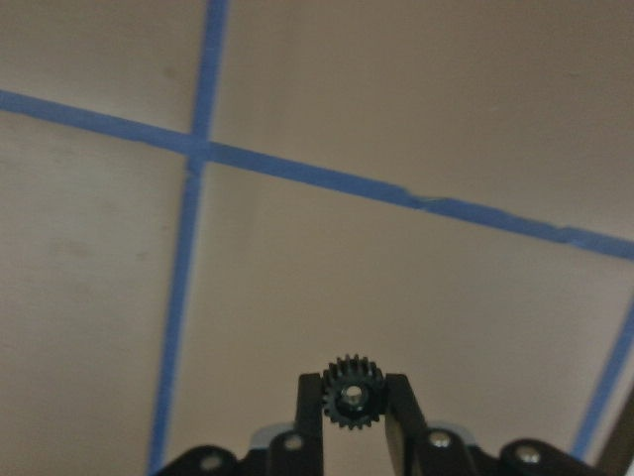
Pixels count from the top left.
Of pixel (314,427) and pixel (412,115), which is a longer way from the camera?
Pixel (412,115).
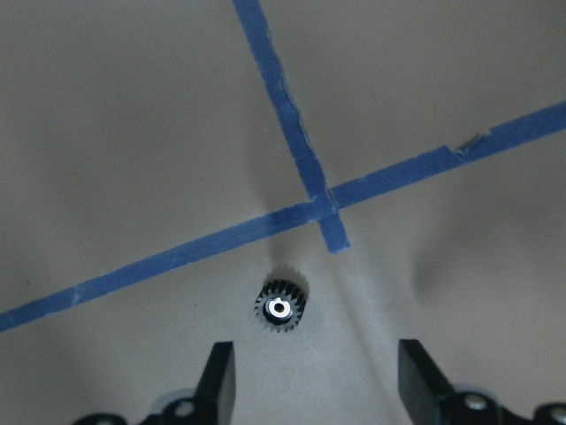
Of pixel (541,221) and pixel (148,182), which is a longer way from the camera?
Pixel (148,182).
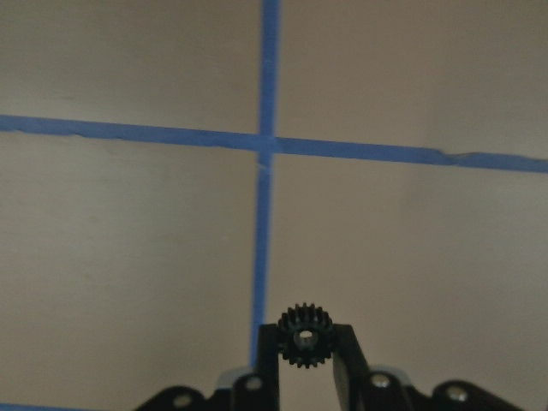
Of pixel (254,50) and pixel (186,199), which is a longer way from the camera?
Pixel (186,199).
